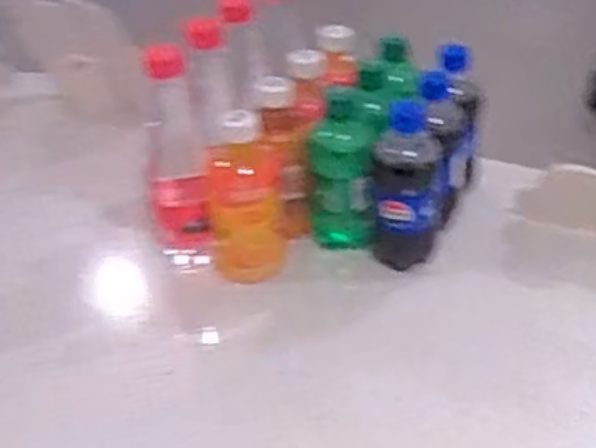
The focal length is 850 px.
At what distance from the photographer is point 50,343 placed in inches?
29.74

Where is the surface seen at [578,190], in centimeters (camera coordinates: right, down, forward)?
(27.6, -3.2, 81.0)

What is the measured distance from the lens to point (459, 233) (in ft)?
2.772

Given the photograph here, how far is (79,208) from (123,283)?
0.499 ft

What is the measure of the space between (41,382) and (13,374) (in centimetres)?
2.6

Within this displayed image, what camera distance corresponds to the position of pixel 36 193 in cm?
95.0

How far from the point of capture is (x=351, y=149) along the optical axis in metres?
0.764

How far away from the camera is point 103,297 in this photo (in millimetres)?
788

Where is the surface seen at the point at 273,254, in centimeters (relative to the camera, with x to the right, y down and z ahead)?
(-2.1, 2.8, 81.2)

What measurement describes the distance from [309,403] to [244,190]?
0.188 meters

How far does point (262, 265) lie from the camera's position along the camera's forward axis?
2.642 ft

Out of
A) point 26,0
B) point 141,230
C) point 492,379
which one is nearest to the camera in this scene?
point 492,379

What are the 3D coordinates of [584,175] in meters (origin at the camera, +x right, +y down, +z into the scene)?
(0.278, -0.046, 0.799)

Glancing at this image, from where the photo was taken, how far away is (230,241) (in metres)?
0.760

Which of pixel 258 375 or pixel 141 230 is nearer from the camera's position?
pixel 258 375

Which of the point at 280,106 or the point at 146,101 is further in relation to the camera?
the point at 146,101

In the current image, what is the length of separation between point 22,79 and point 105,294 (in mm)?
388

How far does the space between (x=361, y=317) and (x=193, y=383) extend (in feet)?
0.502

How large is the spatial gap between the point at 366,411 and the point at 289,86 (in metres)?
0.305

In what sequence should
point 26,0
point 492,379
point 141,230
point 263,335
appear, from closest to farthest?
point 492,379 → point 263,335 → point 141,230 → point 26,0

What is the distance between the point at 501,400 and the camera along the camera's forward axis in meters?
0.657

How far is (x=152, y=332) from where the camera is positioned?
2.478 ft

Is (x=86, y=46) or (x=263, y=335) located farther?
(x=86, y=46)
